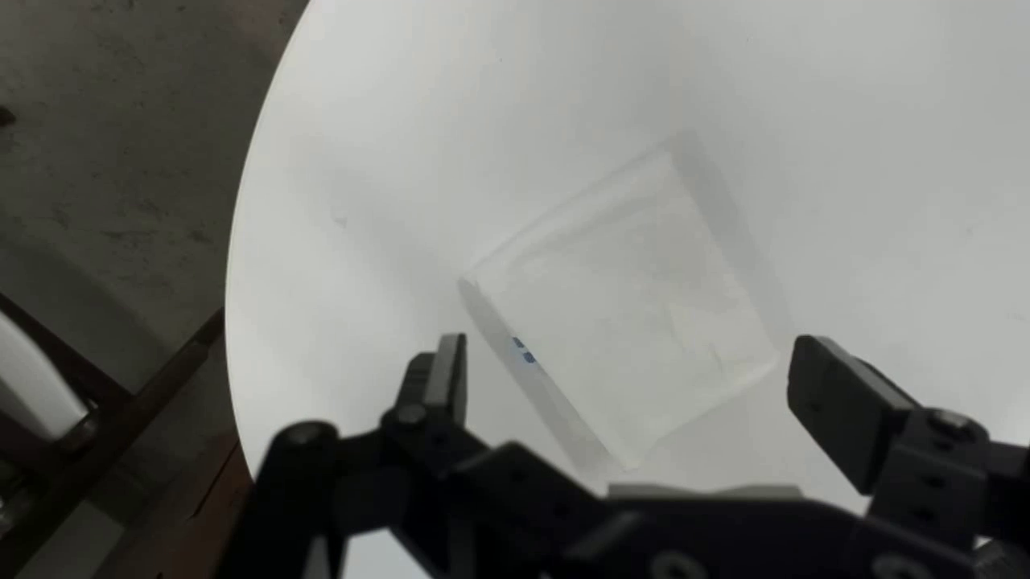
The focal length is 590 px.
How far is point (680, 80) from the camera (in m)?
0.36
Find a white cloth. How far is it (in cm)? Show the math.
Position in the image: (616, 296)
Opposite edges: (557, 209), (685, 421)
Size in the image = sqrt((685 - 557)^2 + (421 - 209)^2) = 248 px
Physical size: about 15.6 cm
Distance from the camera = focal length * physical size / size in the image = 590 * 15.6 / 248 = 37.1 cm
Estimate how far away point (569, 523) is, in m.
0.08
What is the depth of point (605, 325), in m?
0.37
